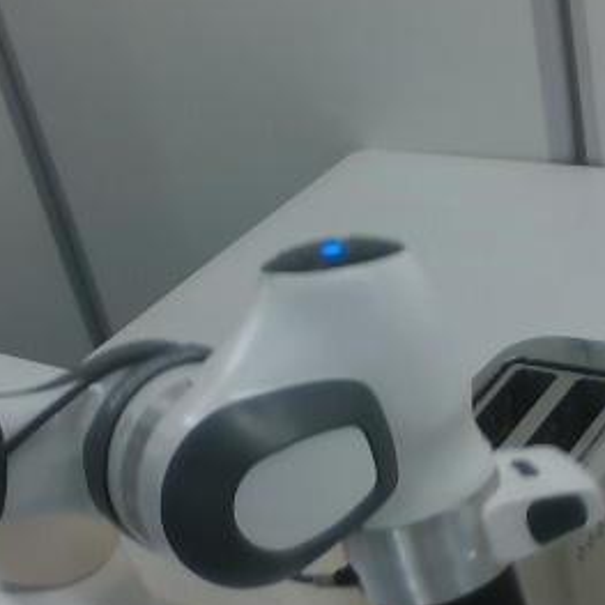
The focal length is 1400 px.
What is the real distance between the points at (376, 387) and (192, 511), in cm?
10.2
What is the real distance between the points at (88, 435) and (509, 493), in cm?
20.7
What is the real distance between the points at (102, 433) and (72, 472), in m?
0.036
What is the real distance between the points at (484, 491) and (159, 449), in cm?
16.4
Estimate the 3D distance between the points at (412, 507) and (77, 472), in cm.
16.6
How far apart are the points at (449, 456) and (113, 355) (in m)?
0.180
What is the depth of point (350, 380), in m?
0.626
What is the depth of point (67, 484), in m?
0.691
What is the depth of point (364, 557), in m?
0.685
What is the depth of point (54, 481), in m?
0.687
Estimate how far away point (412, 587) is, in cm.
67.9
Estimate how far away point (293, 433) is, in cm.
60.1
